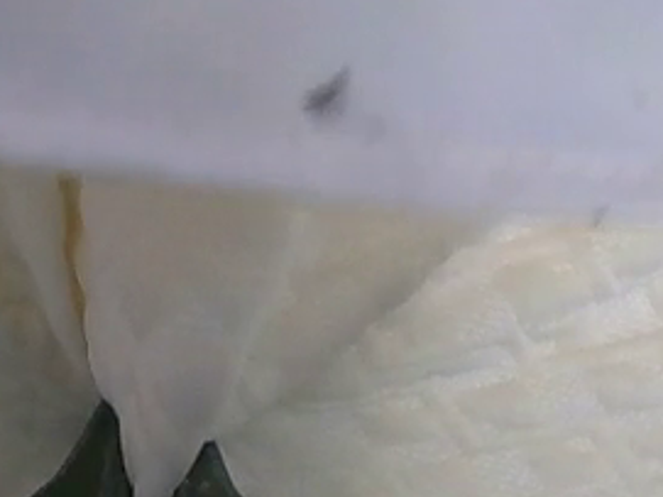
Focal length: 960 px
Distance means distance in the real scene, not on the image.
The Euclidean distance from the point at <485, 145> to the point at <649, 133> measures 1 inch.
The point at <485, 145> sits 6 inches from the camera.
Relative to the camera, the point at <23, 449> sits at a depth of 6 inches.
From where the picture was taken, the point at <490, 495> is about 7 inches away.
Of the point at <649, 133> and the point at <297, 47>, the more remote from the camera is the point at <649, 133>.
